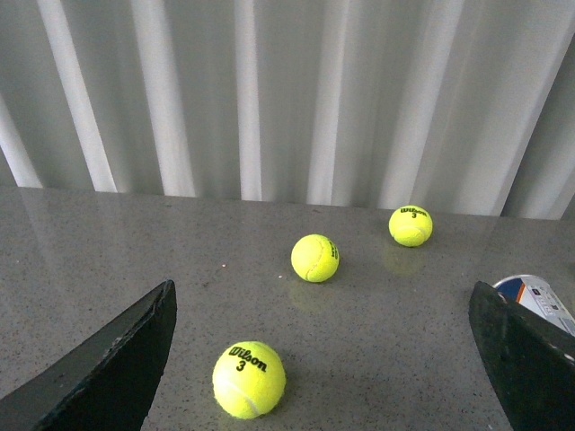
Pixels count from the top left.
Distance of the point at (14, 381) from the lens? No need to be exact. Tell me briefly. 14 inches, roughly.
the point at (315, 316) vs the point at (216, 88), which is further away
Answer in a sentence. The point at (216, 88) is further.
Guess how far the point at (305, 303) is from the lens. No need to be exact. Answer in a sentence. That's 19 inches.
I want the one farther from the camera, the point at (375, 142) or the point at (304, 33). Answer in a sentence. The point at (375, 142), it's more distant.
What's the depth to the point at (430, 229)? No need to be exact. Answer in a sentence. I'd say 23 inches.
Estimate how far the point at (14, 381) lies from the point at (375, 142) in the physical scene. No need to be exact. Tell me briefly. 24 inches or so.
